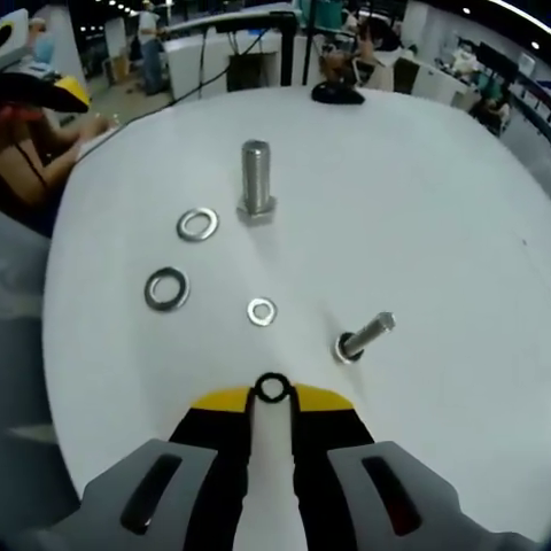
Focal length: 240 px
> What width must the gripper clear to close on the small silver metal washer at x=266, y=320? Answer in a sentence.
The real-world width of the small silver metal washer at x=266, y=320 is close to 19 millimetres.
> distance camera the small silver metal washer at x=266, y=320
Answer in a sentence.
The small silver metal washer at x=266, y=320 sits 158 millimetres from the camera.
